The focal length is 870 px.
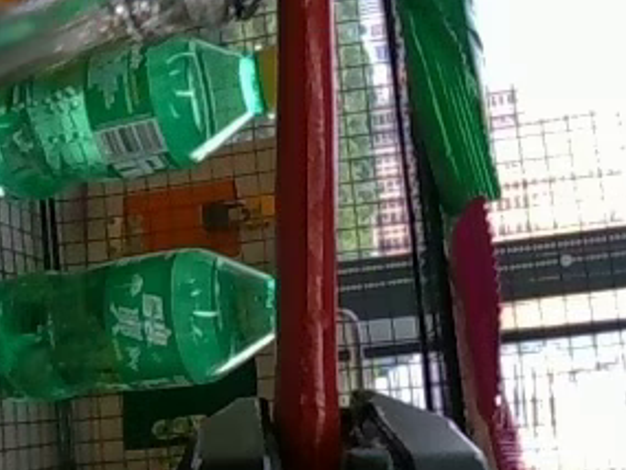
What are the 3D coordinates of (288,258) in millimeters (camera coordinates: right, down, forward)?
(-2, 2, 85)

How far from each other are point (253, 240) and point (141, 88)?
16.9 cm

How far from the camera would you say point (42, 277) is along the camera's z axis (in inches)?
15.16

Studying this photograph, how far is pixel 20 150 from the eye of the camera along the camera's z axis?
0.381m

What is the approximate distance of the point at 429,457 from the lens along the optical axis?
0.076 metres

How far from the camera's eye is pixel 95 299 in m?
0.367

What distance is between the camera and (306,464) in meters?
0.079

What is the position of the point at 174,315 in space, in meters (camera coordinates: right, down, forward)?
(-0.058, 0.034, 0.363)

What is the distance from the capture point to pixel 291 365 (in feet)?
0.272

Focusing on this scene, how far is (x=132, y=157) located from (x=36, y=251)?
10.8 centimetres

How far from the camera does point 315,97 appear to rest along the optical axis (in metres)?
0.089

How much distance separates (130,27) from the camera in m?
0.132

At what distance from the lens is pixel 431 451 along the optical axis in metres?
0.077

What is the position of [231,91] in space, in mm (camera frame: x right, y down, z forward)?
(-36, -63, 392)
